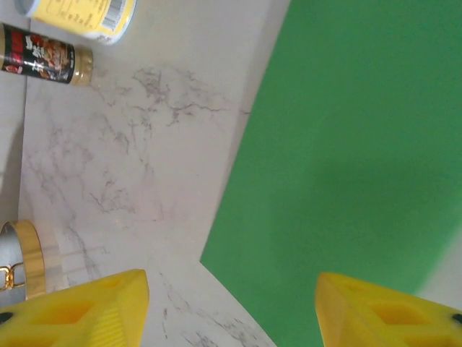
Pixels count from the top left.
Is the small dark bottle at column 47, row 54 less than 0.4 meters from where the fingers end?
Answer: Yes.
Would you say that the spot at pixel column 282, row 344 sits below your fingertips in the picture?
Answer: Yes.
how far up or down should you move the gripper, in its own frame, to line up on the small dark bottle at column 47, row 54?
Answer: Up: 0.066 meters.
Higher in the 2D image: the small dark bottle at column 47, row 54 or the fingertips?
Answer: The small dark bottle at column 47, row 54.
